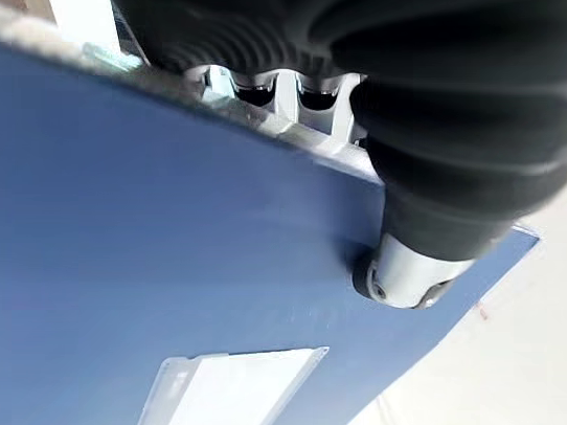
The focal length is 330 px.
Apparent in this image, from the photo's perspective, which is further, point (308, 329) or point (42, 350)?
point (308, 329)

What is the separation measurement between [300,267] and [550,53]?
0.090 meters

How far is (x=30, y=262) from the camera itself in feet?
0.275

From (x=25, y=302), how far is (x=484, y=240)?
120 mm

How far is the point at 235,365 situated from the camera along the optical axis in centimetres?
13.3

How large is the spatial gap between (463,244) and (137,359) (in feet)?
0.370

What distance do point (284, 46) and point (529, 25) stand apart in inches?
1.91

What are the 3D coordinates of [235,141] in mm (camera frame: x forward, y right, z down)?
(83, -12, -17)

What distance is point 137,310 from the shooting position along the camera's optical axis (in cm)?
10.4

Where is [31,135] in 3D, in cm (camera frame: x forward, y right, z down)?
(6.7, -5.0, -1.5)

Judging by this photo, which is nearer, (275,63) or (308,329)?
(275,63)

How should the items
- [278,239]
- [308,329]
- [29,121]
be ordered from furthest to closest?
[308,329]
[278,239]
[29,121]

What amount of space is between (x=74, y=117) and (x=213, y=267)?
0.184ft

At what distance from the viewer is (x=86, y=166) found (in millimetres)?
75

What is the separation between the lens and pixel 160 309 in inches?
4.23

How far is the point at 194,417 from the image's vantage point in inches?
5.30

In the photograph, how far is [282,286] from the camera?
0.121m

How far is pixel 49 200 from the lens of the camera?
3.01 inches

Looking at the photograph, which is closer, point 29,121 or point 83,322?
point 29,121

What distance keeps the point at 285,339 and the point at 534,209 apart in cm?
10.3

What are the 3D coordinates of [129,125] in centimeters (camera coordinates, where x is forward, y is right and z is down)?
(7.2, -3.3, -1.9)

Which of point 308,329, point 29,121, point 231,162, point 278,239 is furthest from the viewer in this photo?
point 308,329

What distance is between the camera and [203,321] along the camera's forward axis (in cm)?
11.7
